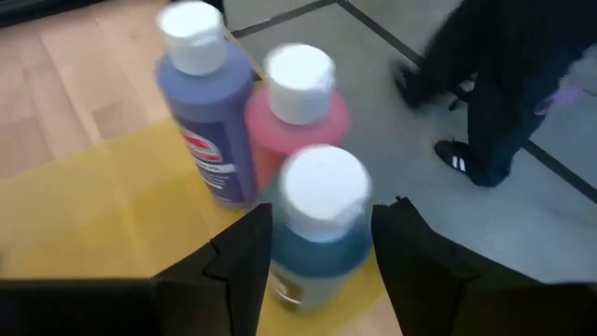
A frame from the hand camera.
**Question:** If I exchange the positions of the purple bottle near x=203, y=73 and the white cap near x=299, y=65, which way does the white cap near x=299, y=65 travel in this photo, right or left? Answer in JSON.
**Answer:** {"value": "left"}

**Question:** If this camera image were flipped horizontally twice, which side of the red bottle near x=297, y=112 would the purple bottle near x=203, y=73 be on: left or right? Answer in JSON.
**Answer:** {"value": "left"}

